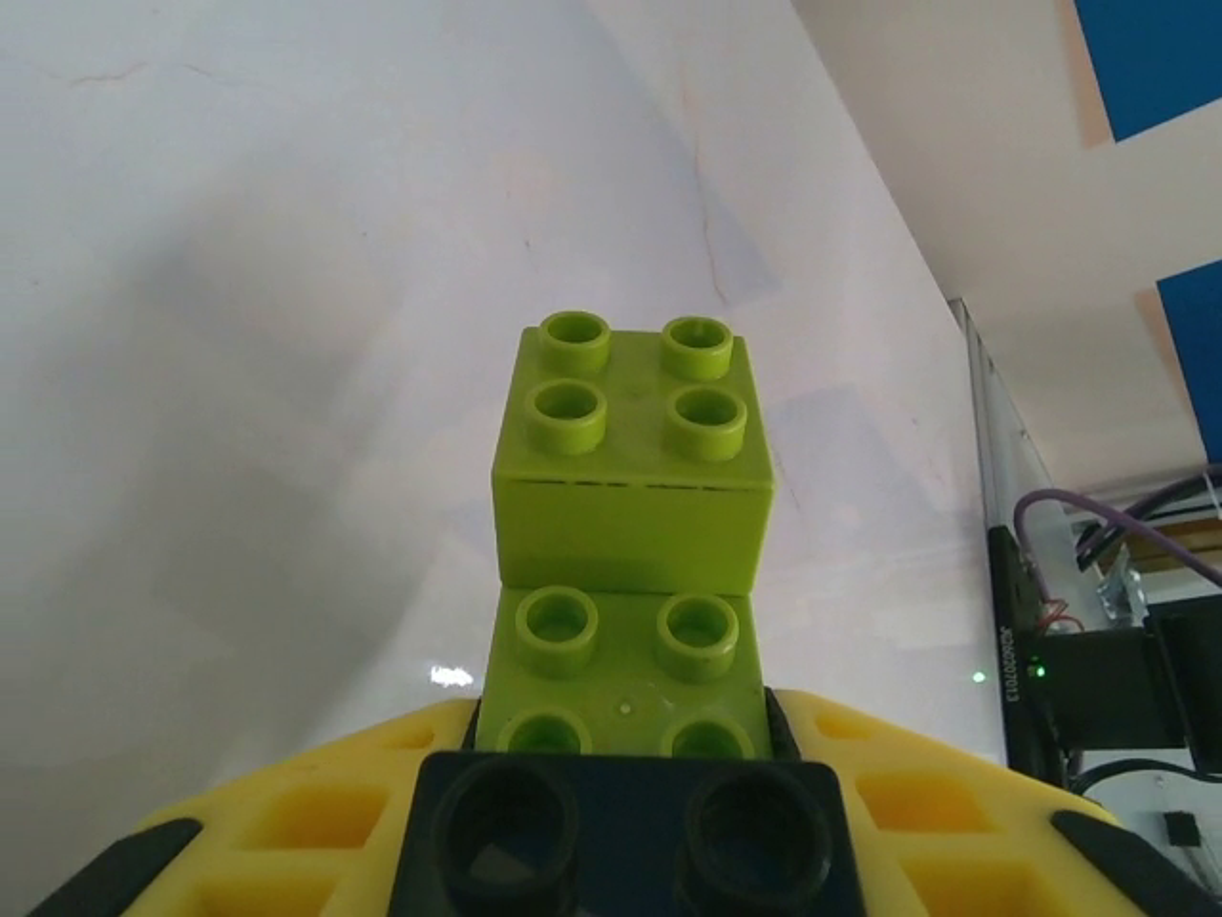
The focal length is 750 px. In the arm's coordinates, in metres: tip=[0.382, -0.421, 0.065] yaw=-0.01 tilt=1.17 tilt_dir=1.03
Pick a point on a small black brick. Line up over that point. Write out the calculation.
Small black brick: pixel (631, 831)
Going straight down, the gripper lands at: (624, 737)
Error right in the picture ≈ -0.025 m
Error up in the picture ≈ -0.011 m
Picture right, in the arm's axes = (cos(yaw), sin(yaw)) = (cos(-0.01), sin(-0.01)) = (1.000, -0.010)
Picture up, in the arm's axes = (-sin(yaw), cos(yaw)) = (0.010, 1.000)
Move = error right · picture right + error up · picture up = -0.025 · (1.000, -0.010) + (-0.011) · (0.010, 1.000) = (-0.025, -0.011) m
New position = tip + move = (0.382, -0.421) + (-0.025, -0.011) = (0.357, -0.432) m
Distance to move = √((-0.025)² + (-0.011)²) = 0.027 m
Lined up before the move (within 0.02 m)? 0.027 ≥ 0.02, so no
